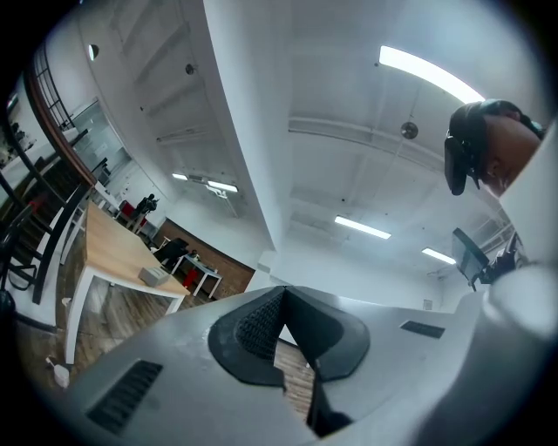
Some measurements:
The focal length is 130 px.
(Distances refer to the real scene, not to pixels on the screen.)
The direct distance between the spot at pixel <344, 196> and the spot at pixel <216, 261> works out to 3.99 m.
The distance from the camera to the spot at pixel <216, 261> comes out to 3.76 m.
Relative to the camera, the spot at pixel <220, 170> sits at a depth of 3.73 m.
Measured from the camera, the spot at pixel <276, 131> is 1.68 m away.
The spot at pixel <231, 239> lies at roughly 4.13 m from the camera.
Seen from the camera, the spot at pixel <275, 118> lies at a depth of 1.52 m.
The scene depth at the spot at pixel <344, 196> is 2.70 m.
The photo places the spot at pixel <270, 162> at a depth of 1.84 m.
